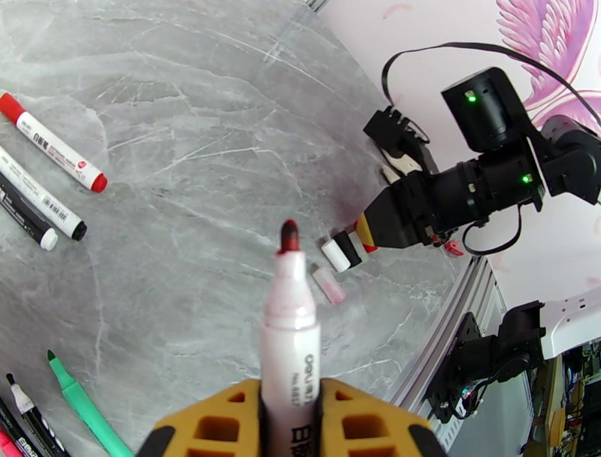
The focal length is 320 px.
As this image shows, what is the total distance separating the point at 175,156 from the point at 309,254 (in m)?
0.154

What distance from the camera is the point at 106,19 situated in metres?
0.250

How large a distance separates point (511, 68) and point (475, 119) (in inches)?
17.01

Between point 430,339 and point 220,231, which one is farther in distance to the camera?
point 430,339

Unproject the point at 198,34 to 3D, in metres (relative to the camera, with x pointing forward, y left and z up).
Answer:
(0.329, 0.123, 0.261)

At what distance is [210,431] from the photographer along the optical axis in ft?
0.213

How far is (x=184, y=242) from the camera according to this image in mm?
233

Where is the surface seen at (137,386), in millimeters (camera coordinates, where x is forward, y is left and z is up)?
(172, 104, -100)

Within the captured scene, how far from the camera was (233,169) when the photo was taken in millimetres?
286

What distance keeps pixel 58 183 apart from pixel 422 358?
1.391 feet

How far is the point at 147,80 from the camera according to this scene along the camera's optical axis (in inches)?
10.31

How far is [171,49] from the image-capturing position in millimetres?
294

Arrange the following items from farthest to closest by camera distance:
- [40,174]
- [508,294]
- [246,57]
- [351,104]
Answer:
[508,294] > [351,104] > [246,57] > [40,174]

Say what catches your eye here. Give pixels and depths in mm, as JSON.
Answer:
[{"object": "white-barrelled pen", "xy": [290, 330], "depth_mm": 75}, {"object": "green pen", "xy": [80, 395], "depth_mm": 138}, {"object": "white cap", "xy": [336, 255], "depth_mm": 306}]

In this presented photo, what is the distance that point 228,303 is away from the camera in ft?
0.776

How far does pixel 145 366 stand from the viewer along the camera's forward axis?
7.14 inches

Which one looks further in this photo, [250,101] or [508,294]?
[508,294]

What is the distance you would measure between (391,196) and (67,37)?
1.297 ft
